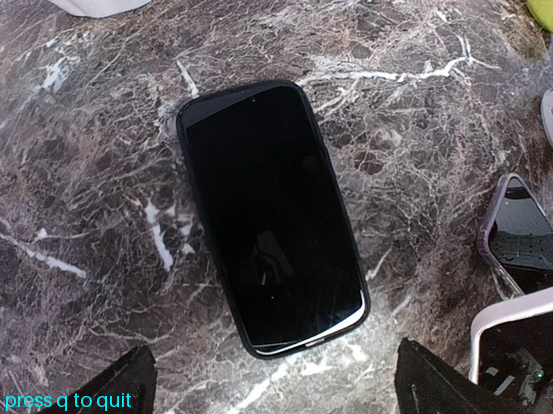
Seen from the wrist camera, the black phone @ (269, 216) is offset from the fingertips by 3 mm to the left.
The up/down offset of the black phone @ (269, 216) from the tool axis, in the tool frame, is 20 mm up.
